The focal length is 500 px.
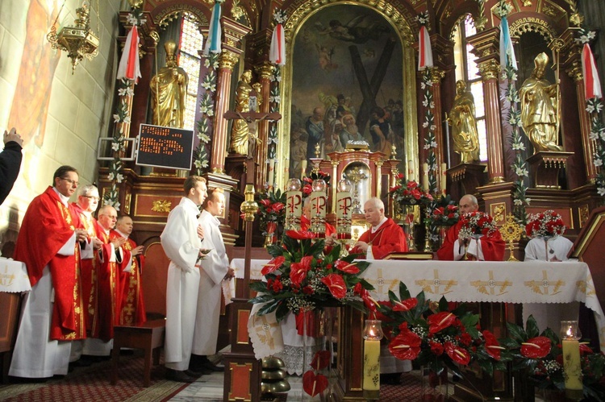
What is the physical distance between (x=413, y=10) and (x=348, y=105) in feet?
7.93

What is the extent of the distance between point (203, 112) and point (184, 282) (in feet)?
14.6

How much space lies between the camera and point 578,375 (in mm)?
3053

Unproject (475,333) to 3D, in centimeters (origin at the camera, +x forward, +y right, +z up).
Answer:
(332, 114, -88)

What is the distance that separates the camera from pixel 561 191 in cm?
823

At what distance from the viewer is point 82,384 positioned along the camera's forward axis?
4324mm

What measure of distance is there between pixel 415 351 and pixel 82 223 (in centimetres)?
368

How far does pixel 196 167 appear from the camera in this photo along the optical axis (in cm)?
823

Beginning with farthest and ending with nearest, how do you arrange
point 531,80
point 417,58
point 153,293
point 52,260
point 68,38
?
point 417,58 > point 531,80 > point 153,293 > point 68,38 > point 52,260

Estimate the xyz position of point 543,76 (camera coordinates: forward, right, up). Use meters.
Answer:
(8.80, 4.22, 2.18)

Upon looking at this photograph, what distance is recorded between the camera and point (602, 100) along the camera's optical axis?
329 inches

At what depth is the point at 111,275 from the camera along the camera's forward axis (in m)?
5.52

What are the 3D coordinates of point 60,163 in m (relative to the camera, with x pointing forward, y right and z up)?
(6.49, -3.13, 0.48)

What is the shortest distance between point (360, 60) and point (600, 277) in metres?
7.30

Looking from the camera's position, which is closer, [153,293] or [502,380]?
[502,380]

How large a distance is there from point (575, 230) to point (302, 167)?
183 inches

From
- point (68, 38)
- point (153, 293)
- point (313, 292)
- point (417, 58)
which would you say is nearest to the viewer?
point (313, 292)

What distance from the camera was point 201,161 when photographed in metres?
8.20

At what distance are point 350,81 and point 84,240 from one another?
7020 mm

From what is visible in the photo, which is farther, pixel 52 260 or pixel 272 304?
pixel 52 260

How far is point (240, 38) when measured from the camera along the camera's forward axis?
908cm

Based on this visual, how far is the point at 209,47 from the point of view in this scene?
8188mm

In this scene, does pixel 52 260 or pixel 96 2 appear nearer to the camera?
pixel 52 260
